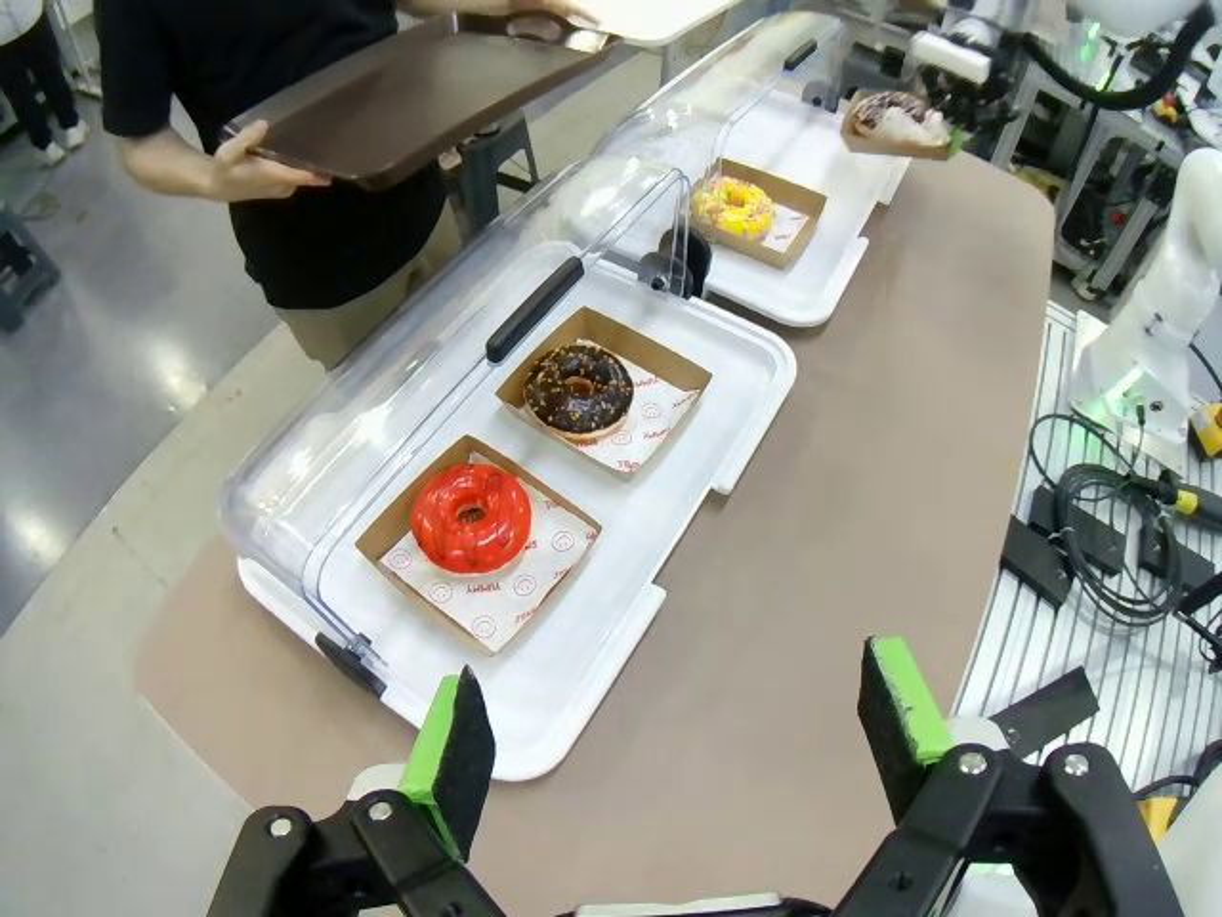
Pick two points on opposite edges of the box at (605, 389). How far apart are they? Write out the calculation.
Actual size ≈ 14.5 cm
Edges: (535, 349), (677, 431)
Size in pixels = √((677 − 535)² + (431 − 349)²) = 164 px
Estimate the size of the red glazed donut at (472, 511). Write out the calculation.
Actual size ≈ 8.8 cm
Edges: (413, 519), (529, 519)
Size in pixels = 529 − 413 = 116 px
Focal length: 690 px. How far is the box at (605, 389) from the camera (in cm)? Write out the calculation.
Distance from the camera = focal length × actual size ÷ size in pixels = 690 × 14.5 ÷ 164 = 61.0 cm
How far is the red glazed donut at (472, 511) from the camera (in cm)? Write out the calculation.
Distance from the camera = focal length × actual size ÷ size in pixels = 690 × 8.8 ÷ 116 = 52.3 cm
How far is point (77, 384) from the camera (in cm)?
171.3
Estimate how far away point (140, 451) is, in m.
1.598
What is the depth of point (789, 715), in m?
0.478
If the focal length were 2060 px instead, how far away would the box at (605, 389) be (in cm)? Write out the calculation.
Distance from the camera = focal length × actual size ÷ size in pixels = 2060 × 14.5 ÷ 164 = 182.1 cm
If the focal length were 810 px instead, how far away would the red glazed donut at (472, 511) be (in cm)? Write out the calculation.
Distance from the camera = focal length × actual size ÷ size in pixels = 810 × 8.8 ÷ 116 = 61.4 cm
